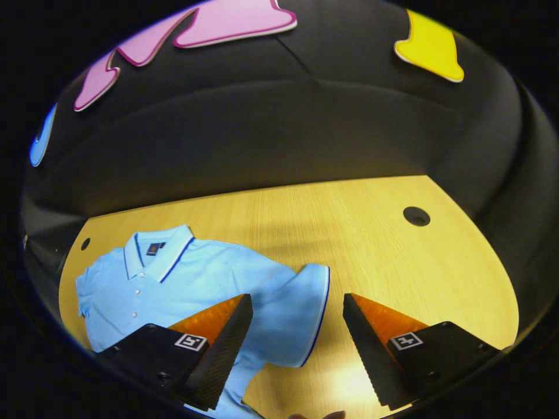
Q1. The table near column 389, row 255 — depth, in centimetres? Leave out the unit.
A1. 20.8

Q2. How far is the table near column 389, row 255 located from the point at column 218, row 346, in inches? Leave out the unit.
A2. 9.0

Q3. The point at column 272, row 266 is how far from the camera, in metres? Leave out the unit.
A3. 0.229

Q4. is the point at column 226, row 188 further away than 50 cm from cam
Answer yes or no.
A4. No.

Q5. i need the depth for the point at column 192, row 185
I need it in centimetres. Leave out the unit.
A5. 33.6

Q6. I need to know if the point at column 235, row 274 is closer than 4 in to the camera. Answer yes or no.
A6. No.

